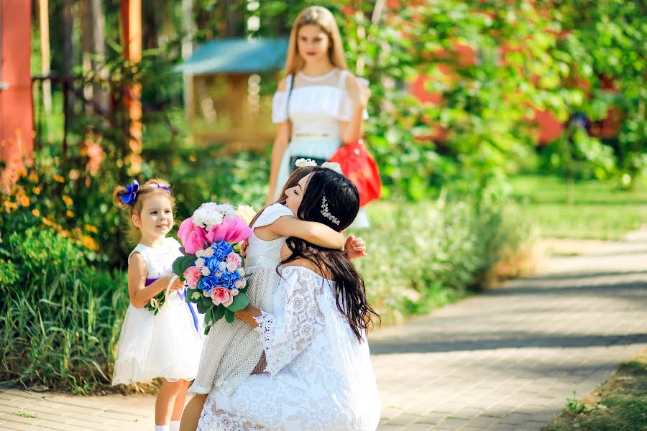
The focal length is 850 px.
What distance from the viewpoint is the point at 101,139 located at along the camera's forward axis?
760 centimetres

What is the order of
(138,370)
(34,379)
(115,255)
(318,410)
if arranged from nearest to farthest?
1. (318,410)
2. (138,370)
3. (34,379)
4. (115,255)

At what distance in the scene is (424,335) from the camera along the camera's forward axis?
21.9 feet

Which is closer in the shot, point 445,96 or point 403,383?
point 403,383

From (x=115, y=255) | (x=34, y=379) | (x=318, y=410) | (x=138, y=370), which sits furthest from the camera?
(x=115, y=255)

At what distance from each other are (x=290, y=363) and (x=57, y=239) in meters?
2.95

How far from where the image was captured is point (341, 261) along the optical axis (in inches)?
140

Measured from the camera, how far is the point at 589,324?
22.7 feet

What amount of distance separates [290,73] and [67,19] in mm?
23959

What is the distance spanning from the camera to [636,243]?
37.6 ft

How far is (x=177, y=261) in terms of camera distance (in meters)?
3.46

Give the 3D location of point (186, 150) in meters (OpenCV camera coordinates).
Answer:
(-1.24, -0.59, 7.70)

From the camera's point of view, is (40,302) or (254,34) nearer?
(40,302)

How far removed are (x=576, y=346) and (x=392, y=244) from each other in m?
2.15

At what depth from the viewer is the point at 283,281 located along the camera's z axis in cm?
345

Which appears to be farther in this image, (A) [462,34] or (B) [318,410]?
(A) [462,34]

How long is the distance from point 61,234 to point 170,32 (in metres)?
32.2

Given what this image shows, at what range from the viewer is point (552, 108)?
1017 cm

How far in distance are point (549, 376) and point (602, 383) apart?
1.18 feet

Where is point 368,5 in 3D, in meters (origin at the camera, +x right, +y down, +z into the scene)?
(0.48, -2.26, 9.12)

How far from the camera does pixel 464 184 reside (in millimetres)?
10125

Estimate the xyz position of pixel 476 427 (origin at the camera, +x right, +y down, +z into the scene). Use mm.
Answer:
(796, 1107, 4414)

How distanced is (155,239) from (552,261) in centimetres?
694
